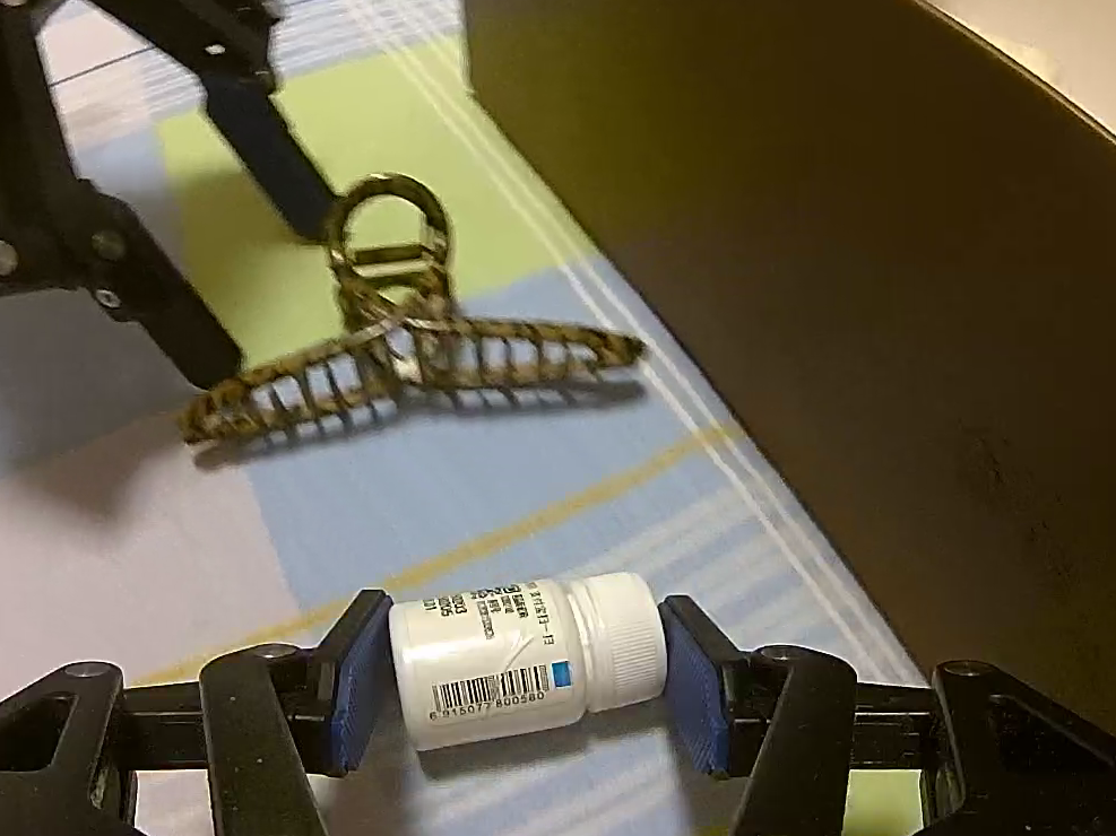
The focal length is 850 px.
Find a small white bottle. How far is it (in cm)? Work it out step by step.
Location: (501, 660)
Edges: (397, 679), (661, 632)
Span in the image = sqrt((661 - 397)^2 + (679 - 632)^2) = 268 px
Real span: about 4.0 cm
Distance from the camera = focal length * real span / span in the image = 850 * 4.0 / 268 = 12.7 cm
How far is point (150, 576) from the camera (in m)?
0.17
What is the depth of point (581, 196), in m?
0.23
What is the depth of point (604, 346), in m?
0.19
